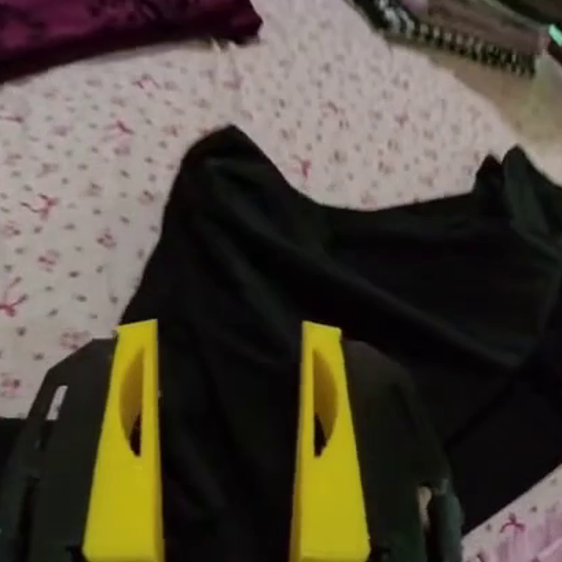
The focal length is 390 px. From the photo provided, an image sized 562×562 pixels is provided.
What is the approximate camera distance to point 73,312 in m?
0.29

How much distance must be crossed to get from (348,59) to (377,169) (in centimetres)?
23.8

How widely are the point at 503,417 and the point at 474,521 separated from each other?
0.339ft

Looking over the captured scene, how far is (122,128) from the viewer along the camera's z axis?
0.40 metres

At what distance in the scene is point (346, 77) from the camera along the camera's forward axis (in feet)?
1.73

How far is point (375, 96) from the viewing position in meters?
0.52

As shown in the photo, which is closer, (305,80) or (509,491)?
(509,491)

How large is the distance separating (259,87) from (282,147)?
0.11m

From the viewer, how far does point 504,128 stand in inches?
22.76

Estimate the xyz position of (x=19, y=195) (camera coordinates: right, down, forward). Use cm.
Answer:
(-25.9, -9.4, 33.2)

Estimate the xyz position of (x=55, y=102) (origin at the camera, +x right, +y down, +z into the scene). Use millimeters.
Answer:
(-266, -228, 400)

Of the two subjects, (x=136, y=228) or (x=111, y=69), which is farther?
(x=111, y=69)

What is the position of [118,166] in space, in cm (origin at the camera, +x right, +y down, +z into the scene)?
(-16.4, -12.2, 37.1)

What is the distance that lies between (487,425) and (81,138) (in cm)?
50.9

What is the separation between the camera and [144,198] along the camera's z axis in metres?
0.36

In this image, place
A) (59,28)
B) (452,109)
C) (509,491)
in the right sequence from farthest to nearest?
(452,109) > (59,28) > (509,491)

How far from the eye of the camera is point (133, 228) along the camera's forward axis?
34.1 cm

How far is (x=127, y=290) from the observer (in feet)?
1.02

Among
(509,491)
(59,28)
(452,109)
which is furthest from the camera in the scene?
(452,109)

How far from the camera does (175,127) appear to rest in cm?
41.1

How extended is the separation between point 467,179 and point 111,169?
0.43 metres

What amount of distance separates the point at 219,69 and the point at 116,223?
0.28 metres
